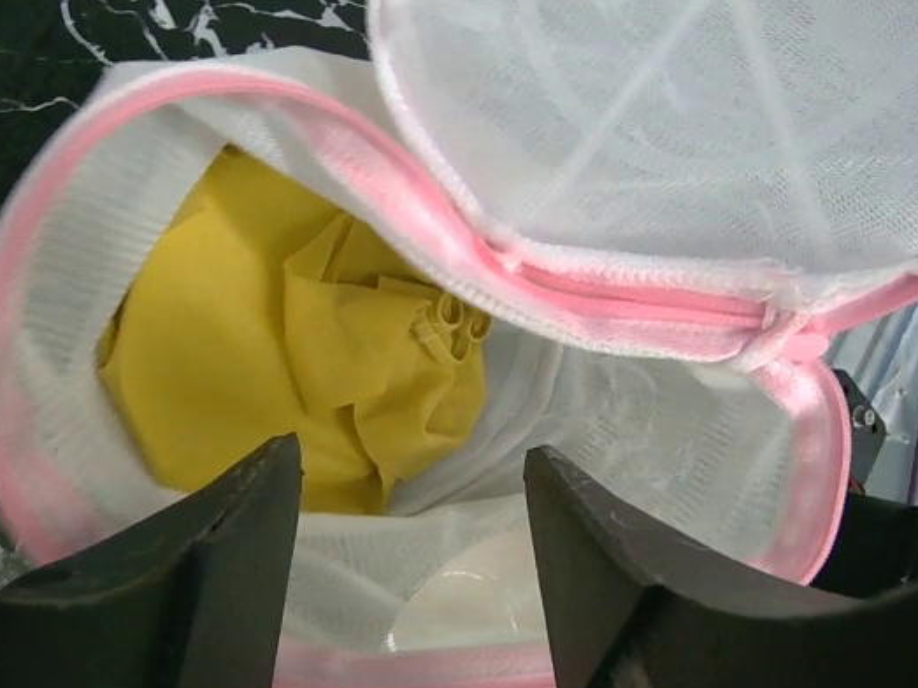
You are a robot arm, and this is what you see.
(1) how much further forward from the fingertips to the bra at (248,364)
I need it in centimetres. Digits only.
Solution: 5.5
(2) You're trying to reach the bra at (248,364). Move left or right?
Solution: left
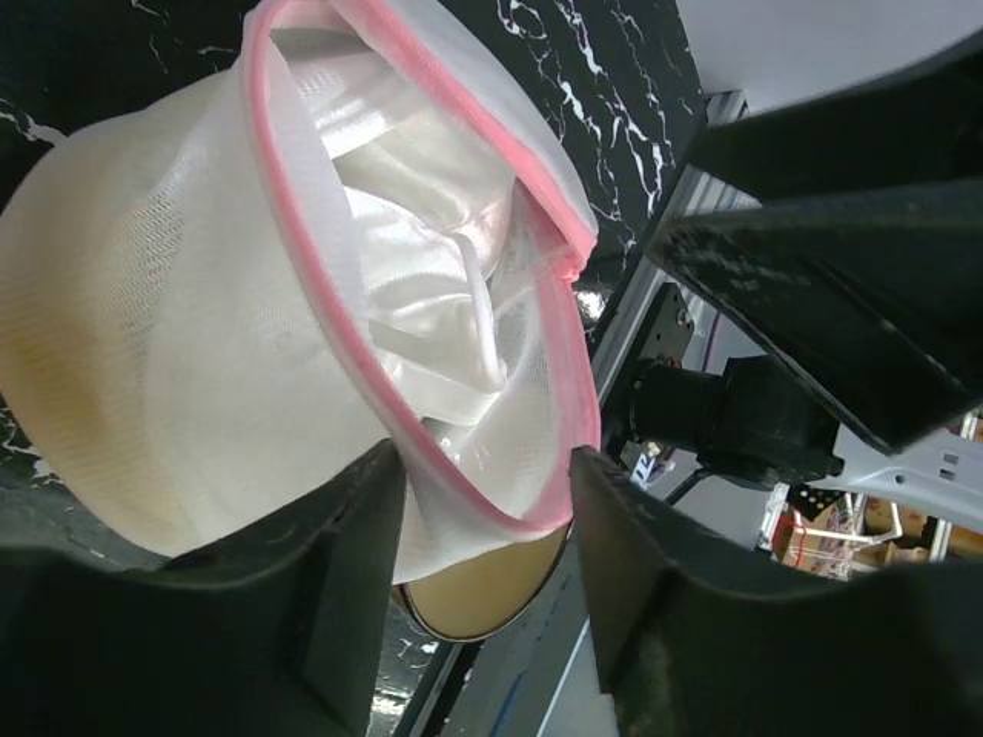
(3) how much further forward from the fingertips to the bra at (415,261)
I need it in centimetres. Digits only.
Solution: 7.8
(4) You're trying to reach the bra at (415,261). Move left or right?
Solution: left
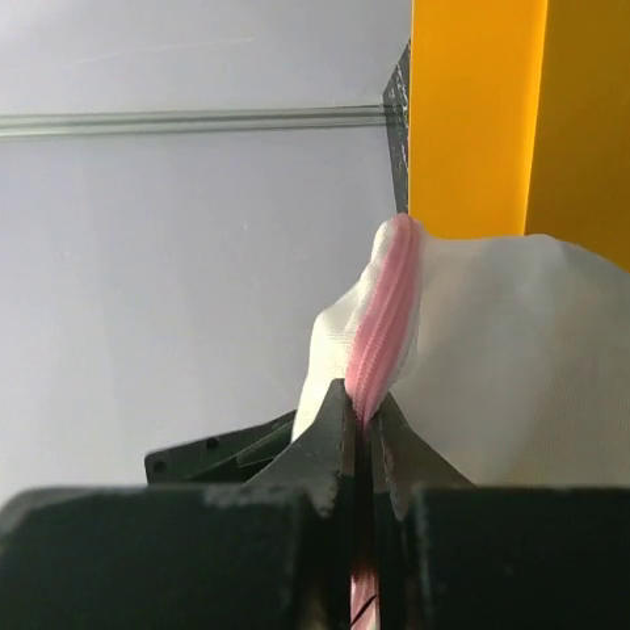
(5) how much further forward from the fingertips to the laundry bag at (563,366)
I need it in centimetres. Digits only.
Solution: 1.8
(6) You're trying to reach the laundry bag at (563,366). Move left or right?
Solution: right
